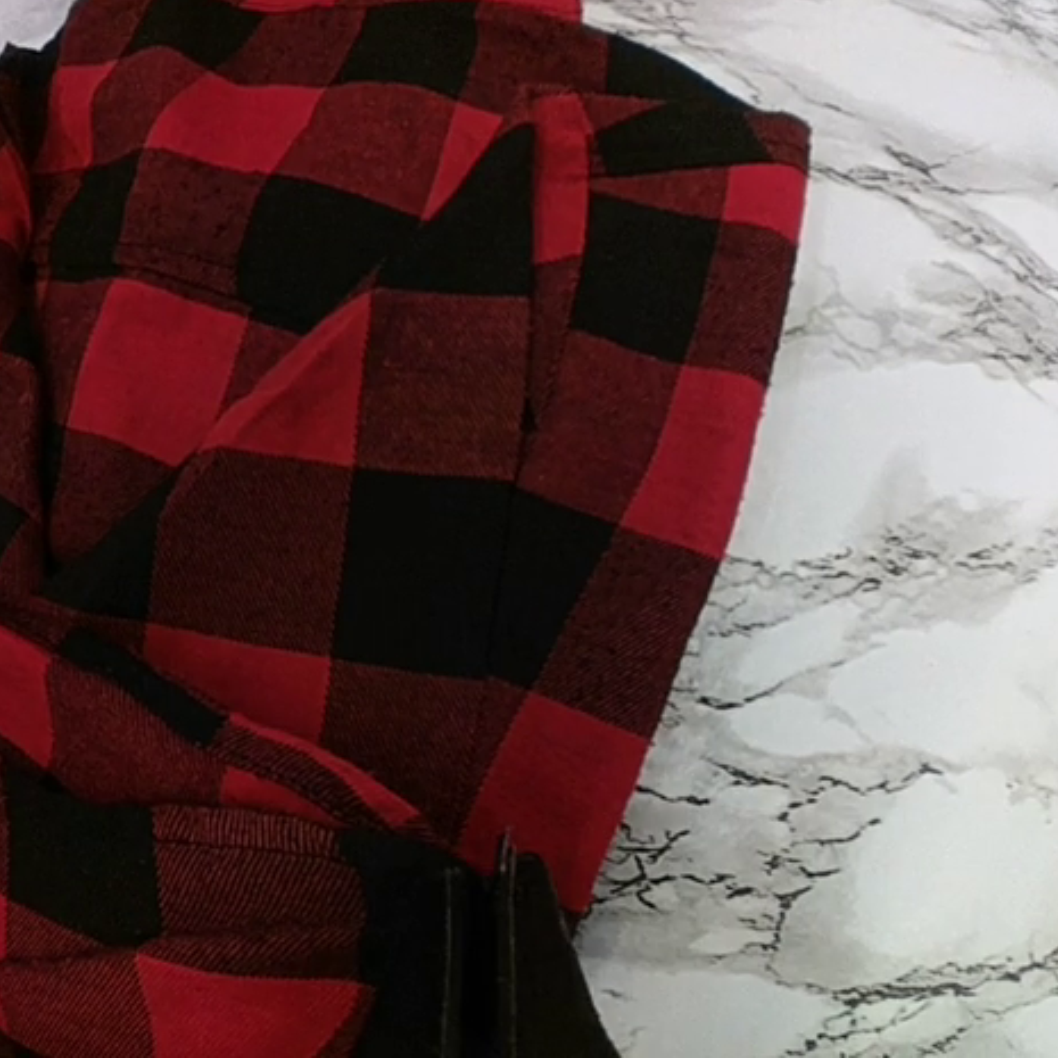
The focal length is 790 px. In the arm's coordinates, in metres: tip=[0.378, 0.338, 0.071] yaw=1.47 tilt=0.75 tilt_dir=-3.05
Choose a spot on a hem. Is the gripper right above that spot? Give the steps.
Hem: at (535, 808)
Spot straight below the gripper: (507, 840)
Offset right in the image ≈ 0.006 m
Offset up in the image ≈ 0.007 m
Image right, in the arm's axes = (cos(yaw), sin(yaw)) = (cos(1.47), sin(1.47)) = (0.101, 0.995)
Image up, in the arm's axes = (-sin(yaw), cos(yaw)) = (-0.995, 0.101)
Move = offset right × image right + offset up × image up = 0.006 × (0.101, 0.995) + 0.007 × (-0.995, 0.101) = (-0.006, 0.007) m
New position = tip + move = (0.378, 0.338) + (-0.006, 0.007) = (0.372, 0.345) m
Distance to move = √((-0.006)² + 0.007²) = 0.009 m
Lined up (within 0.02 m)? 0.009 < 0.02, so yes
